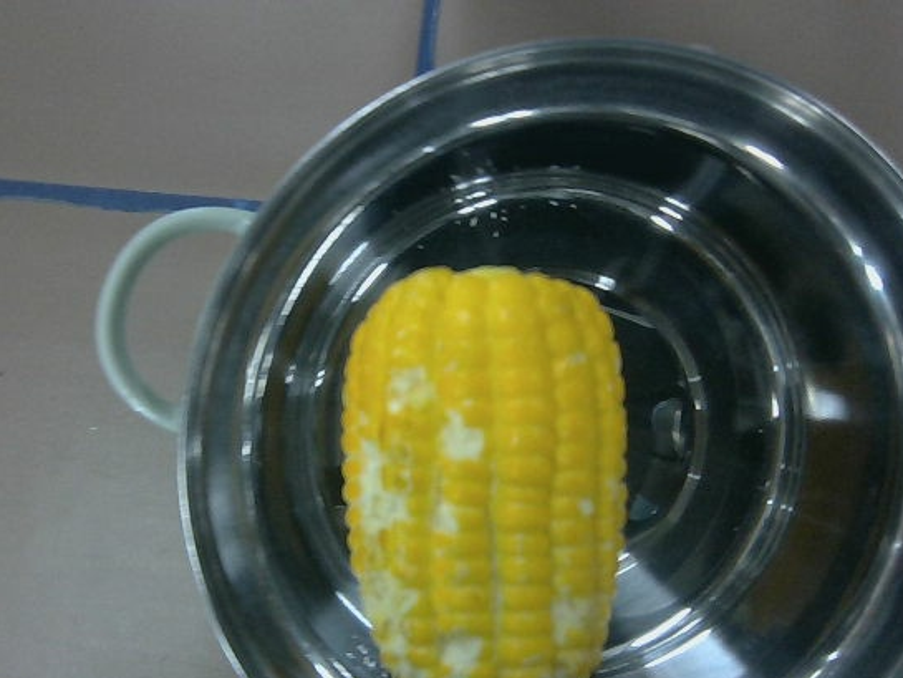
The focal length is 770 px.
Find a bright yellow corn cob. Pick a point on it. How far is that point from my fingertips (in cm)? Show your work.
Where the fingertips would meet: at (481, 676), depth ~ 16.0 cm
Bright yellow corn cob: at (486, 435), depth ~ 11.3 cm
Forward = object depth - fingertip depth = 11.3 - 16.0 = -4.7 cm
Right of the fingertips ~ -0.3 cm
Down from the fingertips ~ -5.2 cm
Distance = sqrt(forward**2 + right**2 + down**2) = sqrt((-4.7)**2 + (-0.3)**2 + (-5.2)**2) = 7.0 cm
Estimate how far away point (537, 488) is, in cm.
11.3
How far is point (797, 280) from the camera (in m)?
0.262
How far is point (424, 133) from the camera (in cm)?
23.5
